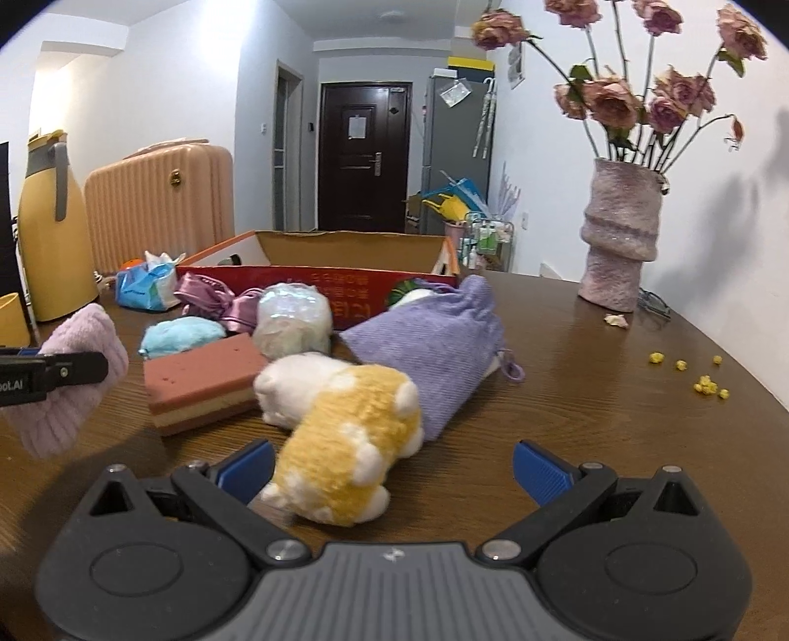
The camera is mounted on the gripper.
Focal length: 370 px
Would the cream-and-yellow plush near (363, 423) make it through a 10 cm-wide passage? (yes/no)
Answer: yes
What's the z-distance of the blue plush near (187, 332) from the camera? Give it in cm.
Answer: Somewhere near 28 cm.
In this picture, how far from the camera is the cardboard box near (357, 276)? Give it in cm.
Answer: The camera is 36 cm from the cardboard box near (357, 276).
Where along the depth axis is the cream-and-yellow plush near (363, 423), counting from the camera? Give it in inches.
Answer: The camera is 7 in from the cream-and-yellow plush near (363, 423).
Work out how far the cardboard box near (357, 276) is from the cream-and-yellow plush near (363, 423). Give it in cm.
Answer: approx 21 cm
